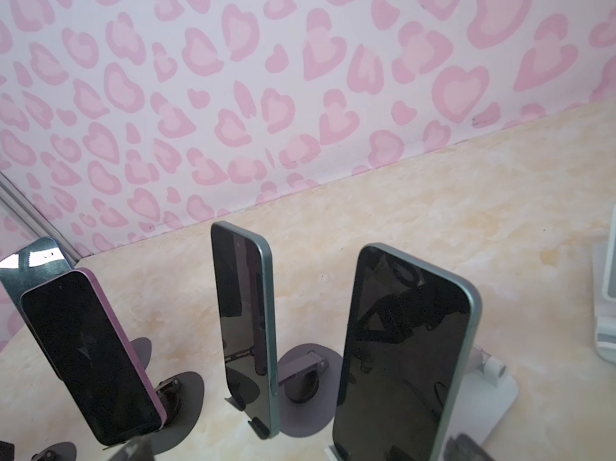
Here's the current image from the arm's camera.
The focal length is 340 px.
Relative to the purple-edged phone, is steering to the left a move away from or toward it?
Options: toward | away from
toward
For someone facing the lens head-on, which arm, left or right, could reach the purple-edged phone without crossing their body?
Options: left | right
right
